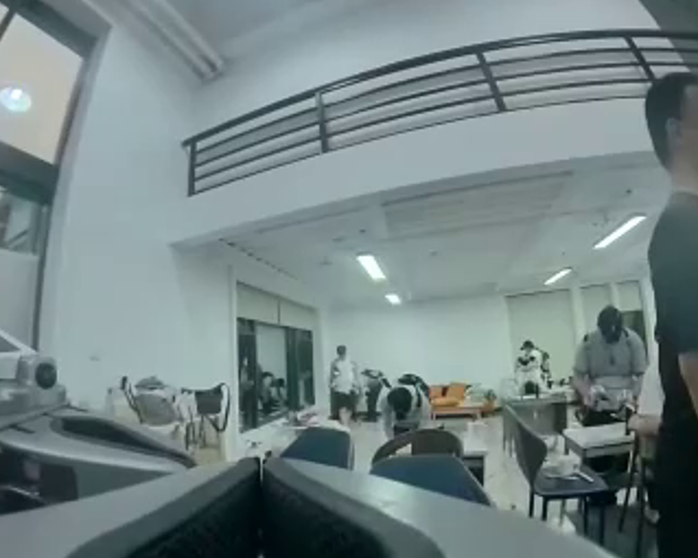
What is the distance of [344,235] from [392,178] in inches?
56.92

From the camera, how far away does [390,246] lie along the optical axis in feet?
14.78

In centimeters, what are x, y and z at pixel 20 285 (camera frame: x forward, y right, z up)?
(181.9, -259.5, -3.4)

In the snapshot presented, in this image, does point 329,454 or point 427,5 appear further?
point 427,5

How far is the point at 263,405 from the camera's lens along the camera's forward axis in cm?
494.8

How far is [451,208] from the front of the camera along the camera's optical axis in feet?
11.99

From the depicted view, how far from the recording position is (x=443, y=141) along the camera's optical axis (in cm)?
266.8

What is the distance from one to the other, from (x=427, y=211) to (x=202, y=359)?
2994 millimetres

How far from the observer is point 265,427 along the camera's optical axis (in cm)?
492.3

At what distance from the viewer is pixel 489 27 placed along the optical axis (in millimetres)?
3032

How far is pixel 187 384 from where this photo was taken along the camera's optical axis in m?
3.09

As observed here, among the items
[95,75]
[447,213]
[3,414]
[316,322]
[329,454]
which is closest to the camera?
[3,414]

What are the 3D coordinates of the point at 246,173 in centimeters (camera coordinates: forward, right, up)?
(321.5, -102.4, 110.3)

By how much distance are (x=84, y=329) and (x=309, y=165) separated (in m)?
2.39

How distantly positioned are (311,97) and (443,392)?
5.62 meters

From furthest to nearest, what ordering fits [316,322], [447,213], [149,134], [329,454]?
[316,322] → [447,213] → [149,134] → [329,454]

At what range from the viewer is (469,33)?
3060 mm

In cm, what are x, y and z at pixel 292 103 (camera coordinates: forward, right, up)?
(321.6, -52.4, 184.0)

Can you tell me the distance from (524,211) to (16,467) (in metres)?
4.44

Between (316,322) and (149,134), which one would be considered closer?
(149,134)

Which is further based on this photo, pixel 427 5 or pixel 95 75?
pixel 427 5

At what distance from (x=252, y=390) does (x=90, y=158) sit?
3.83 meters

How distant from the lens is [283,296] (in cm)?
551.2
